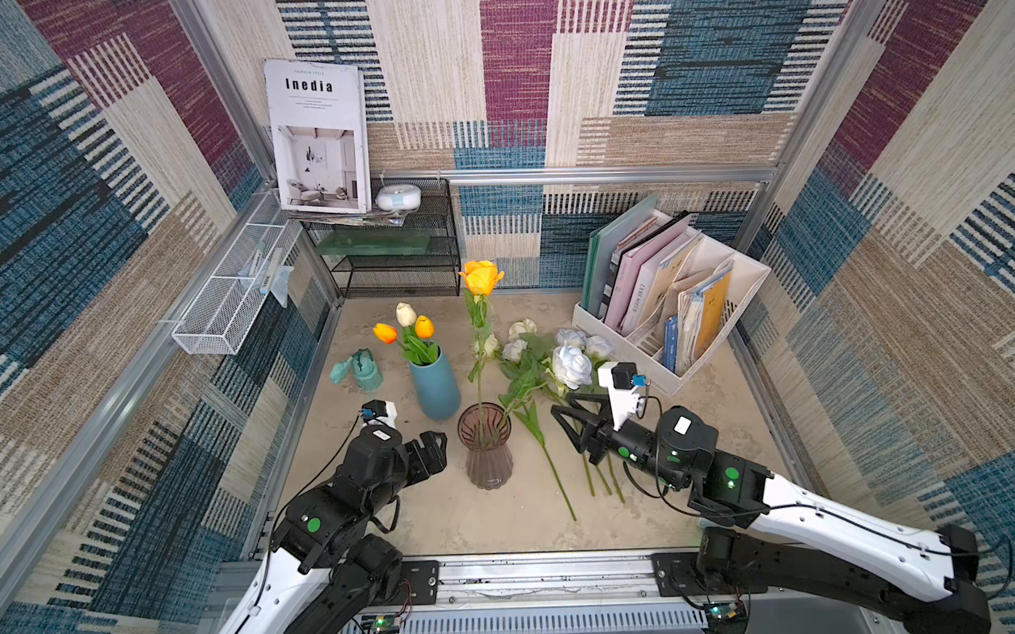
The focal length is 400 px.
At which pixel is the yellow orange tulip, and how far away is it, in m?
(424, 327), 0.722 m
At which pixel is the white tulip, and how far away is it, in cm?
(406, 315), 74.6 cm
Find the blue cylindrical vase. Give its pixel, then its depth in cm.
(434, 381), 81.3 cm
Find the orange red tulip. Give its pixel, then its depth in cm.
(388, 334), 74.3 cm
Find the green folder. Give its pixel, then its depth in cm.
(595, 283), 100.1 cm
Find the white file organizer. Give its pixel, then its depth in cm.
(664, 299), 100.8 cm
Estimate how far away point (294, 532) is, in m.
0.468
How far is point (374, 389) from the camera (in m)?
1.017
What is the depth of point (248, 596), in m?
0.442
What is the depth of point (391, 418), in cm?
66.3
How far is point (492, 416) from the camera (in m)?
0.759
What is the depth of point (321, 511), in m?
0.480
